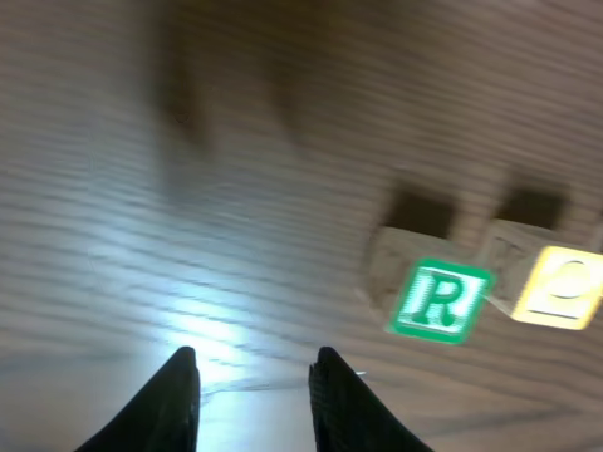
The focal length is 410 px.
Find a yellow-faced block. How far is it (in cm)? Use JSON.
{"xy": [570, 276], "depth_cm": 13.9}
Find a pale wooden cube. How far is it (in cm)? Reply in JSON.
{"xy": [401, 246], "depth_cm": 14.8}
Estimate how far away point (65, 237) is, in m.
0.148
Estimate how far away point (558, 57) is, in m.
0.144
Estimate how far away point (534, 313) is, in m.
0.143
